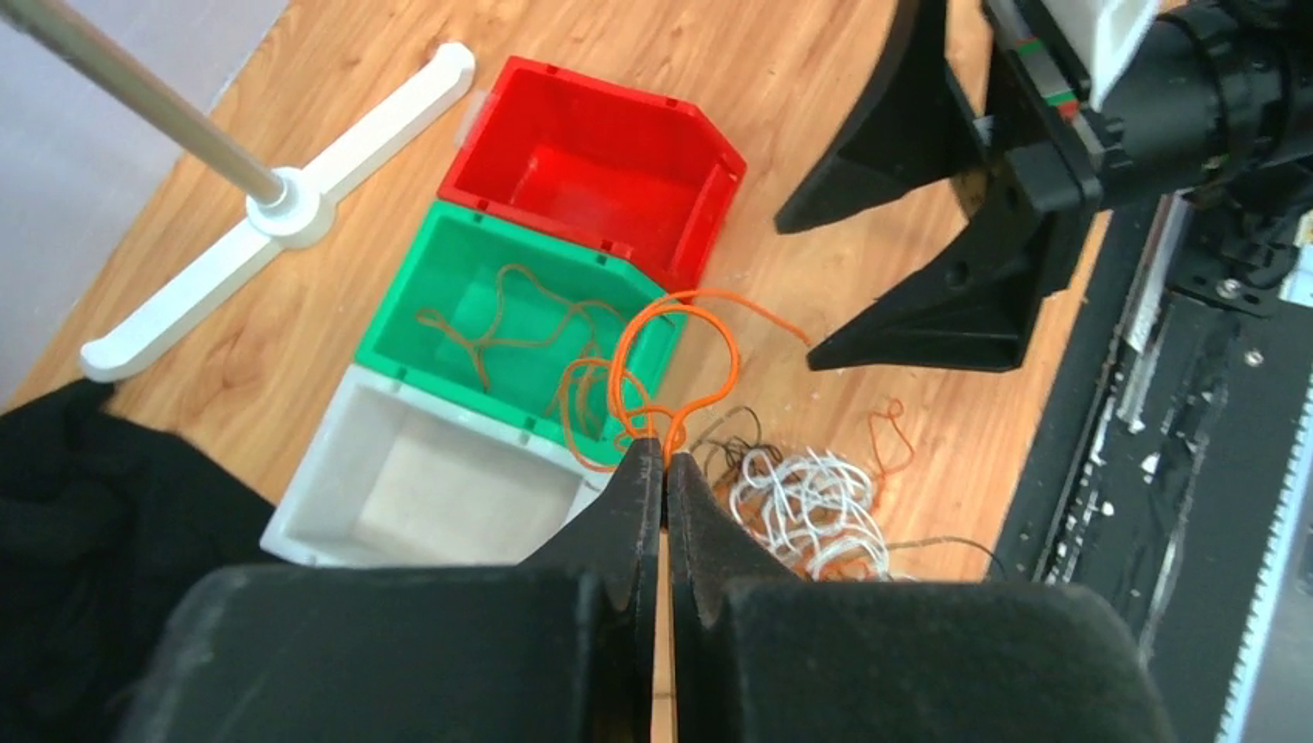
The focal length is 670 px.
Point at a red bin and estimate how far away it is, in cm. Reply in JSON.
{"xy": [599, 163], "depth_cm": 52.7}
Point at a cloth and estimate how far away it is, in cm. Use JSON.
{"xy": [129, 517], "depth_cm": 45.5}
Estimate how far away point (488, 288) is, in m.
0.505
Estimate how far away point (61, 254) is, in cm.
50.2
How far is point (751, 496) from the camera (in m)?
0.457
